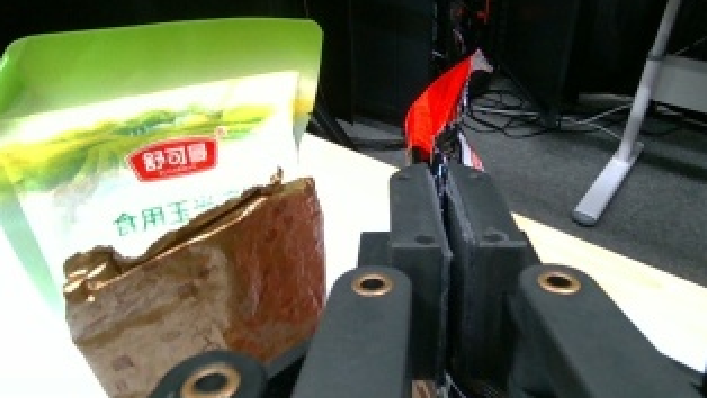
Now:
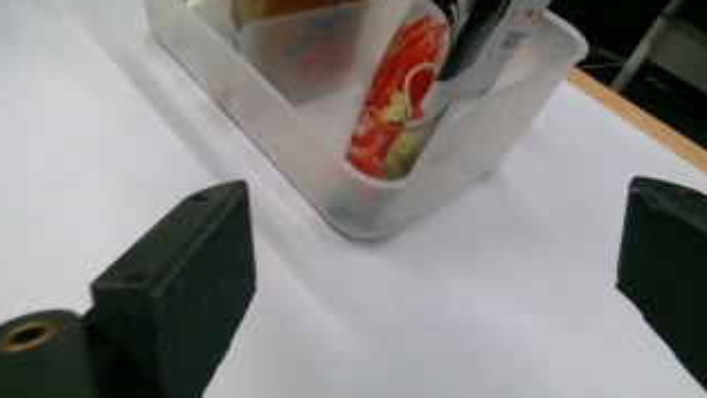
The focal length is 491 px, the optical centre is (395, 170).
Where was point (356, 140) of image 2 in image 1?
out of view
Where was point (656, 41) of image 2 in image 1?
[653, 83]
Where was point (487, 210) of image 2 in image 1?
out of view
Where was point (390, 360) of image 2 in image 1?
out of view
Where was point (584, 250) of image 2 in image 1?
out of view
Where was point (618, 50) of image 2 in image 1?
[619, 90]
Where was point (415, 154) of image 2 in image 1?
out of view
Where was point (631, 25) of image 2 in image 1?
[622, 65]
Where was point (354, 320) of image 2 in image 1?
out of view
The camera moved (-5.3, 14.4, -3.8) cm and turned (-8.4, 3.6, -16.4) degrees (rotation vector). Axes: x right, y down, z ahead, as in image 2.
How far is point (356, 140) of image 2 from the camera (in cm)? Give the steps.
Same point in image 1: out of view, so can't triangulate
Depth by eye ≈ 23.5 cm
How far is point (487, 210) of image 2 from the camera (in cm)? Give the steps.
Same point in image 1: out of view, so can't triangulate
Depth by eye ≈ 27.6 cm
